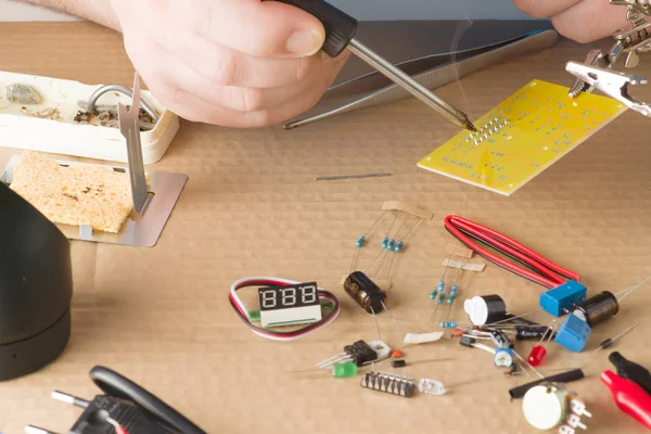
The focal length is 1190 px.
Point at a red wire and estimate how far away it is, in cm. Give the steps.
Pixel: (509, 250)
Edges: (445, 220), (577, 279)
Size in pixels = sqrt((577 - 445)^2 + (279 - 220)^2) = 145 px
Real size ≈ 5.3 cm
Distance from the camera = focal length * real size / size in pixels = 1190 * 5.3 / 145 = 43.5 cm
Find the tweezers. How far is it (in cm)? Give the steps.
Pixel: (428, 73)
Edges: (284, 125), (558, 34)
Size in pixels = sqrt((558 - 284)^2 + (125 - 34)^2) = 289 px
Real size ≈ 12.5 cm
Distance from the camera = focal length * real size / size in pixels = 1190 * 12.5 / 289 = 51.5 cm
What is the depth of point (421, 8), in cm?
55.1
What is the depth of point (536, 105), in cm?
47.9
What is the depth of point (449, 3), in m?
0.548
